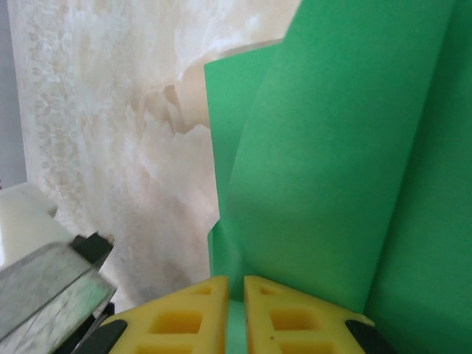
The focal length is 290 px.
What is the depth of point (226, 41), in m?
0.094
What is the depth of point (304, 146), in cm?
7.5
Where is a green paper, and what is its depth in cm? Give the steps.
Location: (327, 138)
Edge pixels: (247, 121), (404, 167)
Size in the image = √((404 - 247)² + (167 - 121)²) = 164 px
Real size ≈ 4.3 cm
Distance from the camera = focal length · real size / size in the image = 290 · 4.3 / 164 = 7.6 cm
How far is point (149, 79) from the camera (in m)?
0.135
